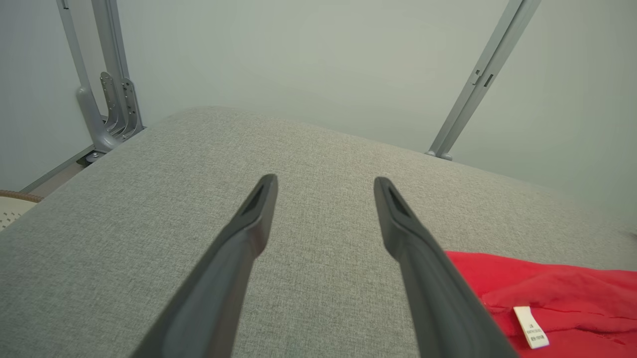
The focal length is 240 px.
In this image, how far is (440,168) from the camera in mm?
399

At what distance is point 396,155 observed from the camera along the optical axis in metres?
0.402

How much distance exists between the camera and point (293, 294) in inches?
7.61

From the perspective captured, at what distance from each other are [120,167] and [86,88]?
0.510 metres

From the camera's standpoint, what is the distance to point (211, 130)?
1.153 feet

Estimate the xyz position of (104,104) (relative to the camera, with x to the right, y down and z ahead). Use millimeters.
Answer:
(-605, -196, 669)

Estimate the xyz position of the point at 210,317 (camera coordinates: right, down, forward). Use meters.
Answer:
(-0.026, 0.035, 0.057)

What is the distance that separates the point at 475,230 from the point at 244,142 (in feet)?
1.048

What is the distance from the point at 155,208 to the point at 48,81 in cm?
55.5

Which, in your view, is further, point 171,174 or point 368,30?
point 368,30

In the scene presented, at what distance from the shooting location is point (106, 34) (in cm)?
56.9

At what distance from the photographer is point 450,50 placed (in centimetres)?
58.3

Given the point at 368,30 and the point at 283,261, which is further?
the point at 368,30

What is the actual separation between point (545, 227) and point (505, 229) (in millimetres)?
83

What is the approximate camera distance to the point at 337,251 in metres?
0.230

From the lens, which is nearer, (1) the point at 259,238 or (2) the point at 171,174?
(1) the point at 259,238

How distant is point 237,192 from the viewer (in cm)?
26.3

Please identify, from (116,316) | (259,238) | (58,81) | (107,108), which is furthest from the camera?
(107,108)

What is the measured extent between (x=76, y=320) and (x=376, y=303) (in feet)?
0.703

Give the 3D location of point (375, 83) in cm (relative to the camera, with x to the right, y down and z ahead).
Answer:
(15.4, -23.7, 63.9)

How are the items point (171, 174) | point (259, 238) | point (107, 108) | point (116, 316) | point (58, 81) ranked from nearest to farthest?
point (259, 238) < point (116, 316) < point (171, 174) < point (58, 81) < point (107, 108)

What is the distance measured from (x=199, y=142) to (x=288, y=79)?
1.283 ft

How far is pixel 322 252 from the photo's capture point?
0.742ft
